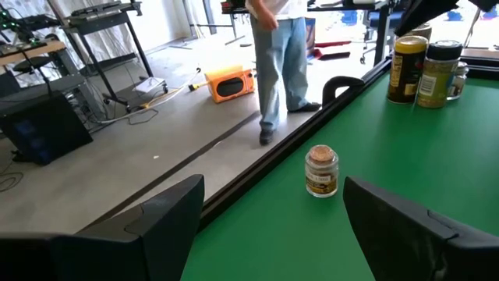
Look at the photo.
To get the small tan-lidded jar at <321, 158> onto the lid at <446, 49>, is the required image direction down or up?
up
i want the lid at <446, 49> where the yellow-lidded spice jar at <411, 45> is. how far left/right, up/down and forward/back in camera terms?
left: 31 millimeters, up: 21 millimeters and forward: 38 millimeters
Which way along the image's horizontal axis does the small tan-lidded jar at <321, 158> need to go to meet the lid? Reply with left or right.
right
